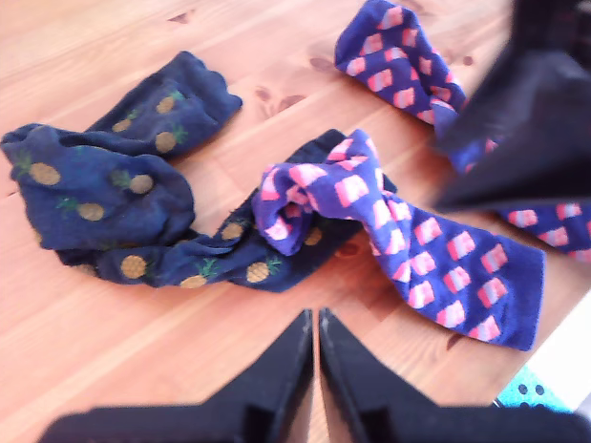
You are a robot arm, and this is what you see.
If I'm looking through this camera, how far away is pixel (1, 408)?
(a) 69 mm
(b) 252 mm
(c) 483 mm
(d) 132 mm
b
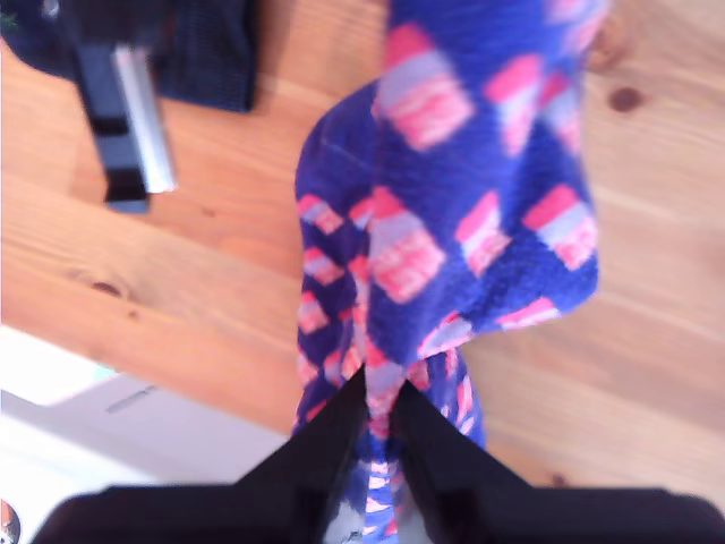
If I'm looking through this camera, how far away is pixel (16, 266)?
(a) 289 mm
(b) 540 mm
a
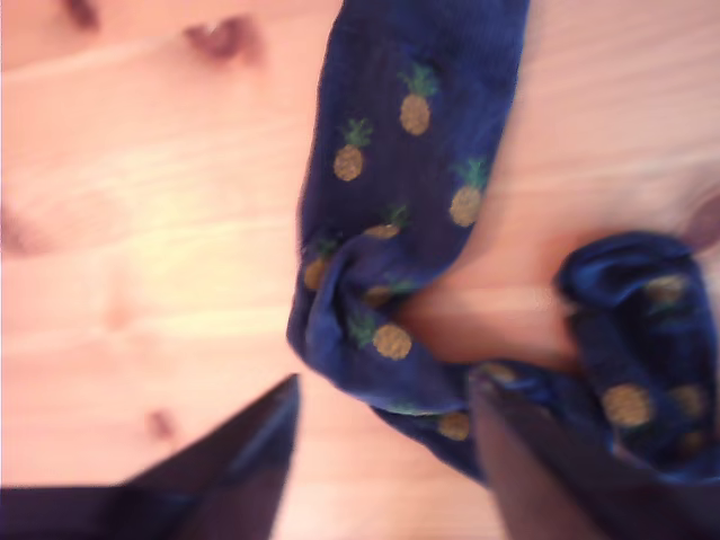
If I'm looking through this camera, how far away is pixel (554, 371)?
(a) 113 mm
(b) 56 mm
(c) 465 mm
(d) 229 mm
d
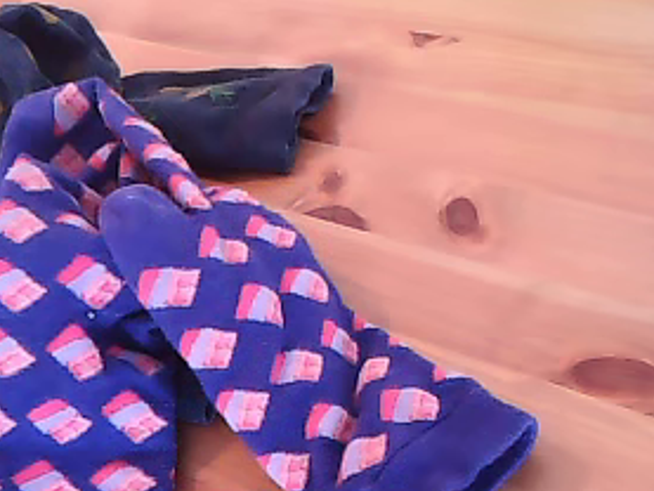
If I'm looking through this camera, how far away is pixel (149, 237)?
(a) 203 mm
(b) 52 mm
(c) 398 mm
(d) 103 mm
c
